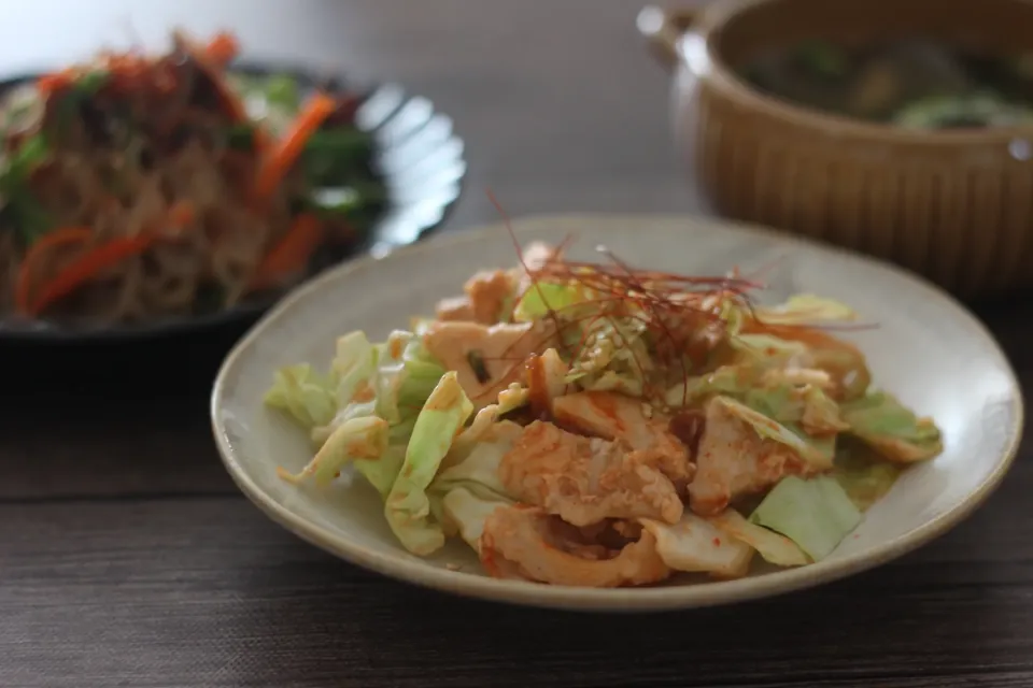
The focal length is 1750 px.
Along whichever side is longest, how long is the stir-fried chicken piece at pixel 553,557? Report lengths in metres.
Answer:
about 0.048 metres
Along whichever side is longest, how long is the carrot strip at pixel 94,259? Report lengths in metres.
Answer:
about 0.065 metres
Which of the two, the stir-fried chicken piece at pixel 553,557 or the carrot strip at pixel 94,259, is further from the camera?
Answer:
the carrot strip
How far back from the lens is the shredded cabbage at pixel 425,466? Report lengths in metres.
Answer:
about 0.452 metres
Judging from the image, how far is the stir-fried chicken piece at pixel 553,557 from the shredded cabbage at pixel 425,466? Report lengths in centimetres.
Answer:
about 4.3 centimetres
